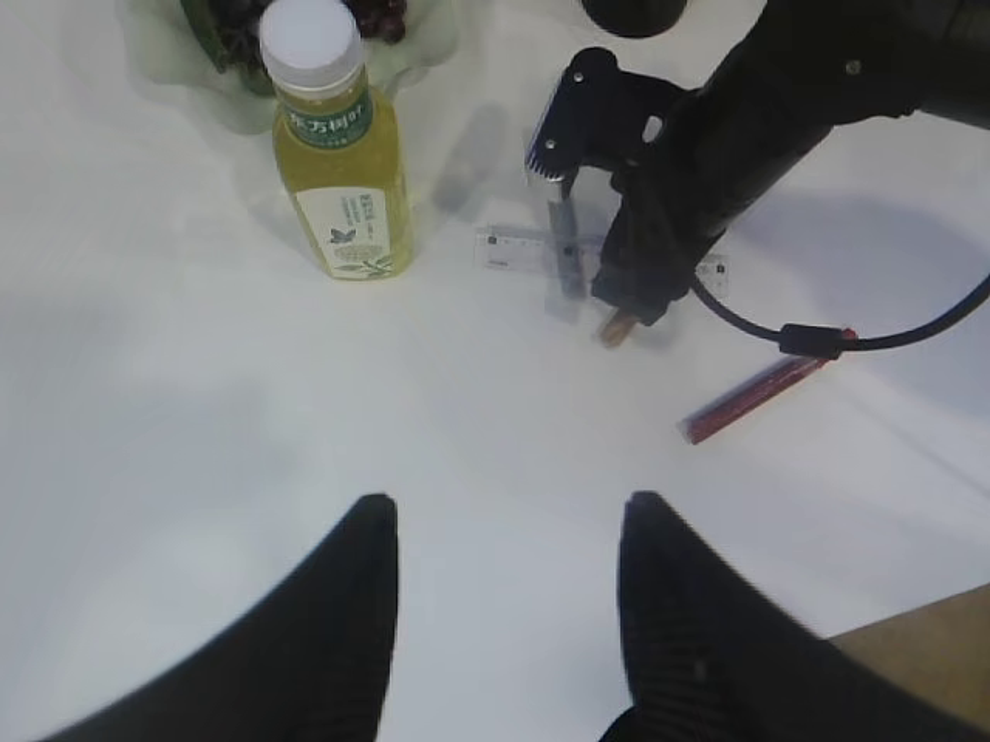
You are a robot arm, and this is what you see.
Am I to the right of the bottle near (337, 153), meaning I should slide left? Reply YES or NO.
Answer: YES
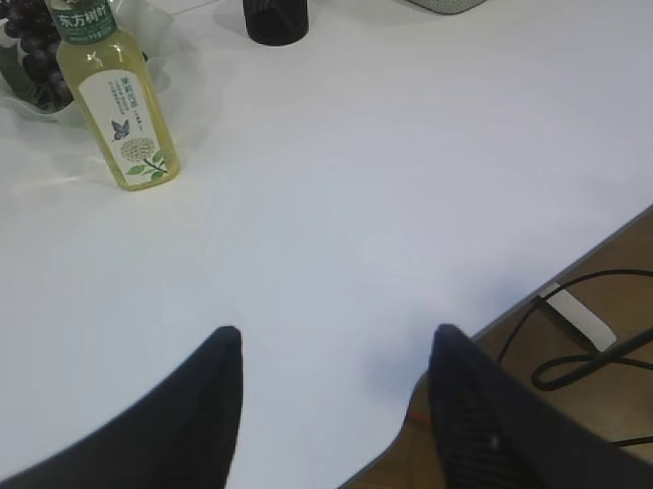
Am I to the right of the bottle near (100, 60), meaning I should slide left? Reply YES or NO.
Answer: YES
